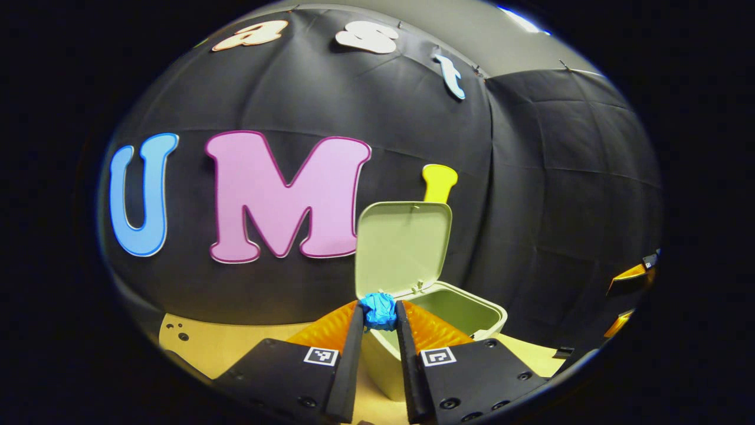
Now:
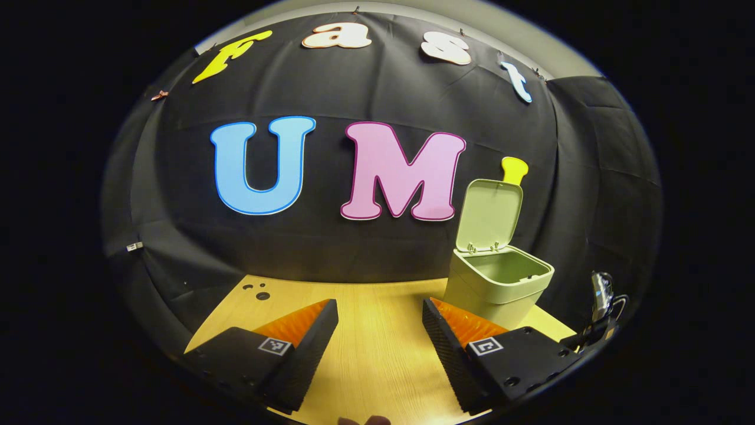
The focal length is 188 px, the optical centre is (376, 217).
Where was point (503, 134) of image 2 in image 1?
[425, 136]
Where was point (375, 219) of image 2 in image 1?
[255, 262]
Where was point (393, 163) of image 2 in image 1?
[265, 185]
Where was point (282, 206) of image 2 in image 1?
[156, 247]
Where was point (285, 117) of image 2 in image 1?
[155, 136]
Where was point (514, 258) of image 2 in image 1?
[447, 298]
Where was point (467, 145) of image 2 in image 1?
[373, 152]
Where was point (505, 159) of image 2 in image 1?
[427, 168]
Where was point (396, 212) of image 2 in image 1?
[280, 252]
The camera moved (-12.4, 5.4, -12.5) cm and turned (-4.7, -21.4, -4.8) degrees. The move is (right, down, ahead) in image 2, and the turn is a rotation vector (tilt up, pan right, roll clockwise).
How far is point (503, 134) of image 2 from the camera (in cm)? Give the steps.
Match in image 1: (425, 136)
Lens distortion: too large to triangulate
Estimated depth ≈ 50.6 cm
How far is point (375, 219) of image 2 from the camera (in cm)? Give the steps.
Match in image 1: (255, 262)
Lens distortion: too large to triangulate
Estimated depth ≈ 54.6 cm
